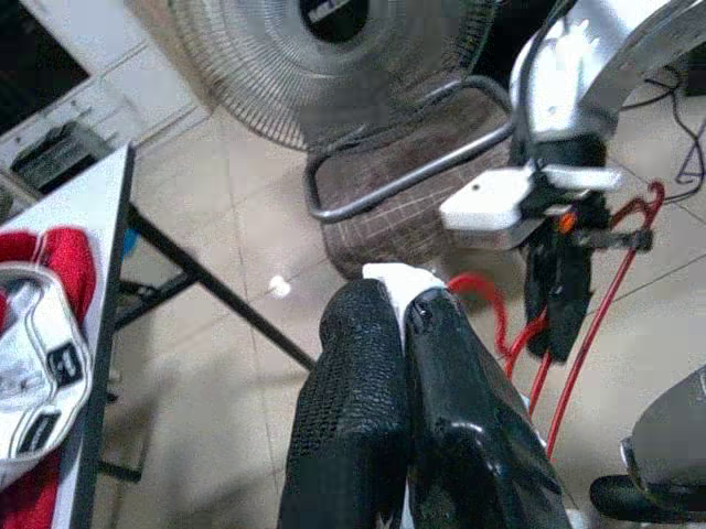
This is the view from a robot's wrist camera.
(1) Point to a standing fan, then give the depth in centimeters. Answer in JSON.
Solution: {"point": [319, 56], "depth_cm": 66.5}
